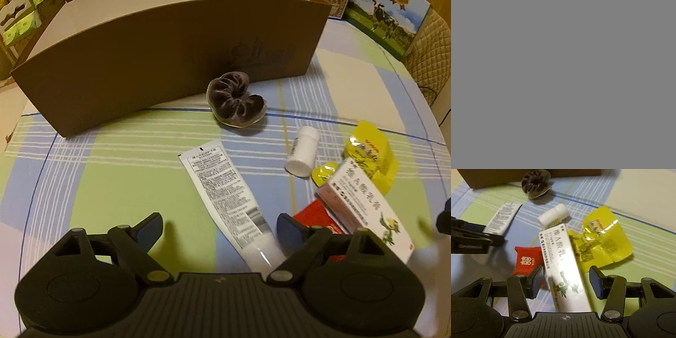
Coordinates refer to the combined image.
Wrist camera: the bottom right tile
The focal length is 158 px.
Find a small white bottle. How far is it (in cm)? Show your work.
Position in the image: (554, 216)
Edge pixels: (541, 224), (566, 209)
Span in pixels = sqrt((566 - 541)^2 + (224 - 209)^2) = 29 px
Real span: about 4.8 cm
Depth = focal length * real span / span in pixels = 158 * 4.8 / 29 = 26.2 cm
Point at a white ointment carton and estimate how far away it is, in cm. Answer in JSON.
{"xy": [564, 265], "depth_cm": 18.4}
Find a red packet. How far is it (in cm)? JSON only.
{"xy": [527, 259], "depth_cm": 20.6}
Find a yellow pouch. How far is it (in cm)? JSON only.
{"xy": [604, 241], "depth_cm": 20.5}
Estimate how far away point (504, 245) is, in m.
0.26
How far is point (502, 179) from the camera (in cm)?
33.5
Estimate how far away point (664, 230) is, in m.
0.22
